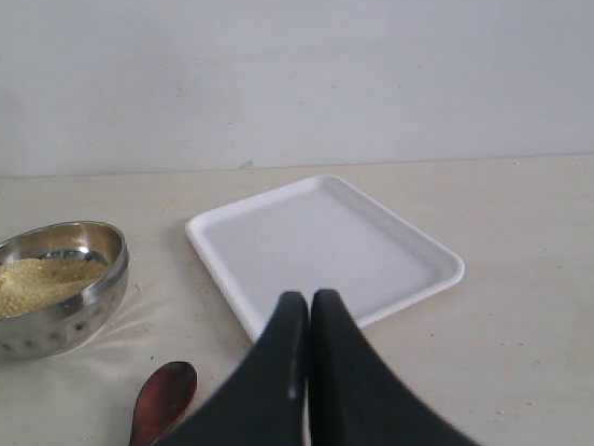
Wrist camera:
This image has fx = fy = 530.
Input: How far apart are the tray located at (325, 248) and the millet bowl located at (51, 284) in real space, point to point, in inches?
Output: 9.7 in.
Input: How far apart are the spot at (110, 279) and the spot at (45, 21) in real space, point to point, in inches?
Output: 16.4 in.
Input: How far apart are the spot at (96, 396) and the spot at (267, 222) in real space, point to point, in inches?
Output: 9.9 in.
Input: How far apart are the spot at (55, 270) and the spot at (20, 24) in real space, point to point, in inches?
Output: 14.9 in.
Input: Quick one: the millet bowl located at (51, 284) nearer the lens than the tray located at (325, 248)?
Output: Yes.
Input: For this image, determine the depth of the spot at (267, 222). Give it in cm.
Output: 58.9 cm.
